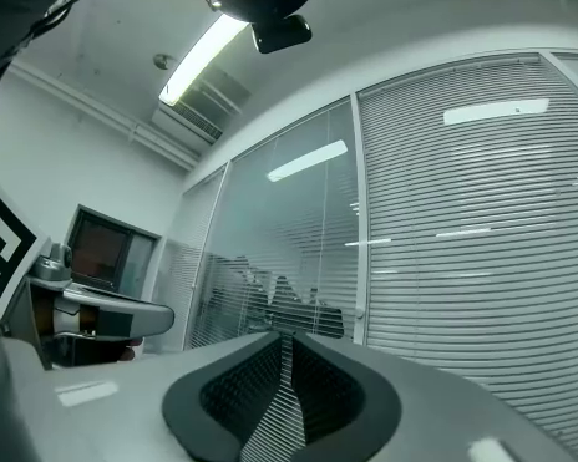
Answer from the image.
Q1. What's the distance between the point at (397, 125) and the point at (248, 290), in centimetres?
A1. Roughly 89.2 cm in a straight line.

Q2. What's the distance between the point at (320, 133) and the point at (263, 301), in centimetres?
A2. Roughly 80.5 cm in a straight line.

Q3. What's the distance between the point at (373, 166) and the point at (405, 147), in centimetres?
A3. Roughly 12.6 cm in a straight line.

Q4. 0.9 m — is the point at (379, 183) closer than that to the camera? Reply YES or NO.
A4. YES

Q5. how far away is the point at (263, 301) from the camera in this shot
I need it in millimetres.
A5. Around 721 mm.

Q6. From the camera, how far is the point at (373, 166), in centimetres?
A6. About 60.5 cm from the camera.

